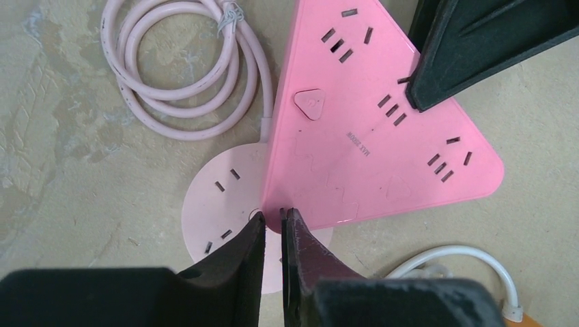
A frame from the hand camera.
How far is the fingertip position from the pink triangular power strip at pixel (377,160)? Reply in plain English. The separation between the fingertips and the pink triangular power strip at pixel (377,160) measures 5.7 centimetres.
